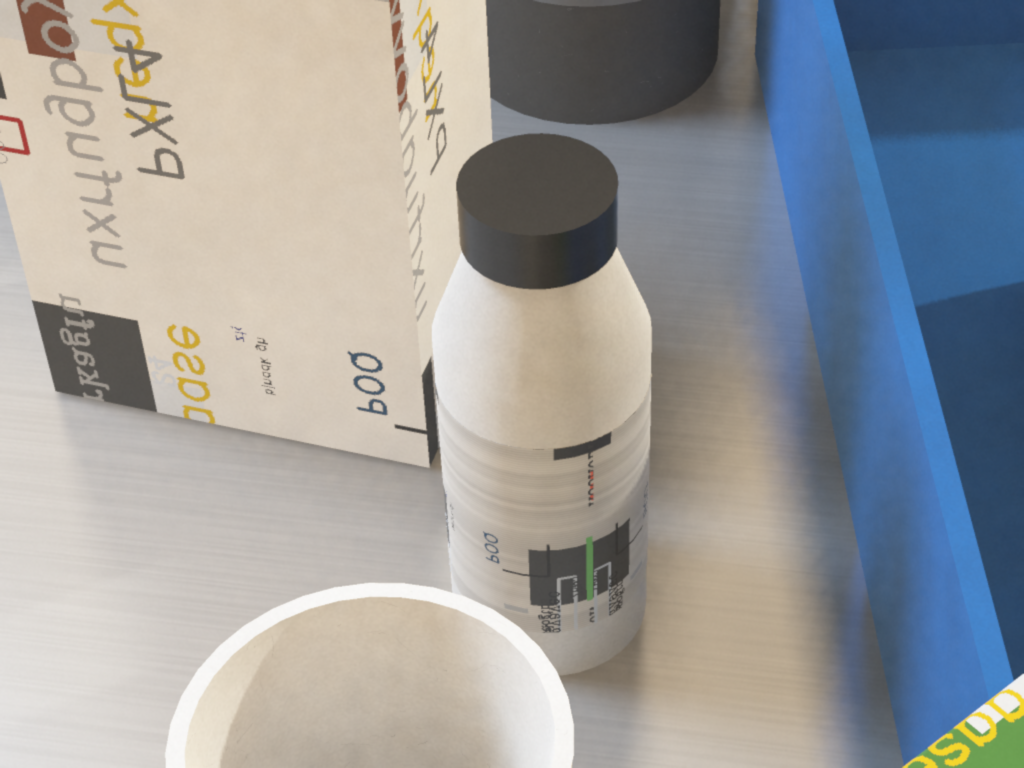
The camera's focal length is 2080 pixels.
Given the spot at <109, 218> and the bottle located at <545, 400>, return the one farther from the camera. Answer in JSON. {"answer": "spot at <109, 218>"}
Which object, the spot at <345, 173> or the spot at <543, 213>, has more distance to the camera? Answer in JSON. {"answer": "spot at <345, 173>"}
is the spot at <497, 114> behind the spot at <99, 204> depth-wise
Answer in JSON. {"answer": true}
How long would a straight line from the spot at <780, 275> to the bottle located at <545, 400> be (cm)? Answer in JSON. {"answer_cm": 16.6}
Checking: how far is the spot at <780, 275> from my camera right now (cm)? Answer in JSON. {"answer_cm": 54.2}
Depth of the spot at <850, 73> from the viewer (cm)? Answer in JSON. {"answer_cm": 47.8}
